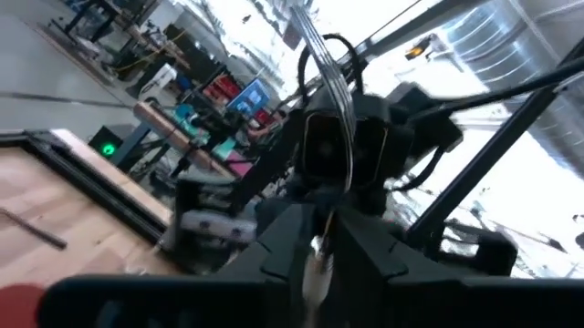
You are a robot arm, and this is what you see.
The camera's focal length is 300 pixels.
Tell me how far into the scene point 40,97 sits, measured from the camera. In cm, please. roughly 268.3 centimeters
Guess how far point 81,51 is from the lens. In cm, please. roughly 457.7 centimeters
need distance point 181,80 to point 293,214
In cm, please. roughly 520.5 centimeters
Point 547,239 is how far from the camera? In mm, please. roughly 3272 millimeters
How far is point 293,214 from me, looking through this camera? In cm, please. roughly 9.3 centimeters
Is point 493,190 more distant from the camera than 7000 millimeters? no
